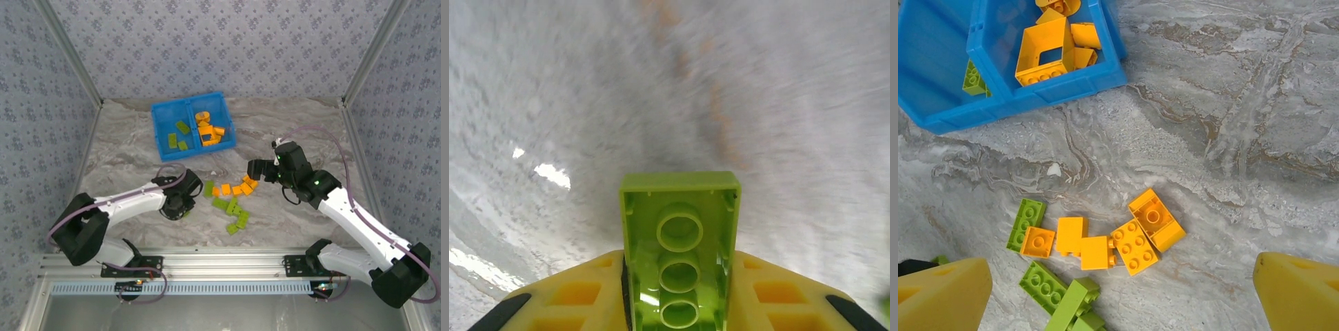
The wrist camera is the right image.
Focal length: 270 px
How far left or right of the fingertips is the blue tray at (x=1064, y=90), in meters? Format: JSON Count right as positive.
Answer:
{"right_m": -0.07}
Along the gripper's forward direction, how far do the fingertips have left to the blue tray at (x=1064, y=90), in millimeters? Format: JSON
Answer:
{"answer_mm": 272}
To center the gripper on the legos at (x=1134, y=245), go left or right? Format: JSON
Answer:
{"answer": "right"}
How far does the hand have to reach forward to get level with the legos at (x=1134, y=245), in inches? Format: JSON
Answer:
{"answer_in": 6}
